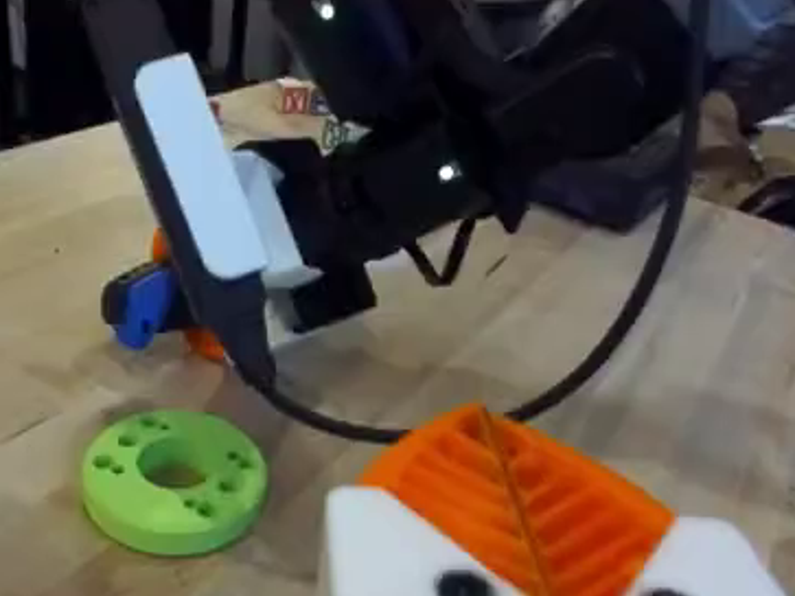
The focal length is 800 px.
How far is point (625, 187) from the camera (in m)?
0.727
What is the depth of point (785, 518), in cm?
44.7
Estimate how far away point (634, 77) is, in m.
0.318
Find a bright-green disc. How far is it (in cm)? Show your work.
Location: (174, 476)
Endpoints: (82, 483), (266, 483)
Span in pixels = 266 − 82 = 184 px
Physical span ≈ 8.6 cm
Depth = focal length × physical span / span in pixels = 800 × 8.6 / 184 = 37.4 cm
